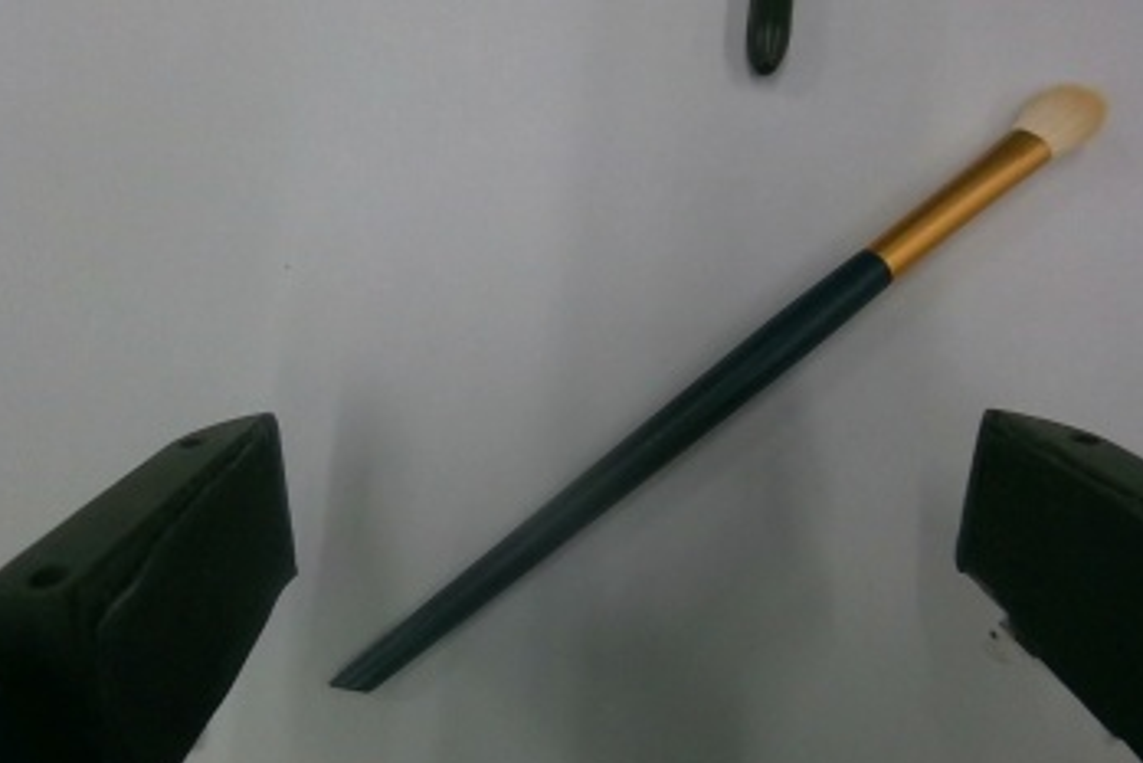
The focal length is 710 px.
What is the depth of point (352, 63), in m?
0.125
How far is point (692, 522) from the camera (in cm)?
11.6
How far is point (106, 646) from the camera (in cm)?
5.8
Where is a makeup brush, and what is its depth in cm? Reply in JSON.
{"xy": [1062, 116], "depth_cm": 12.2}
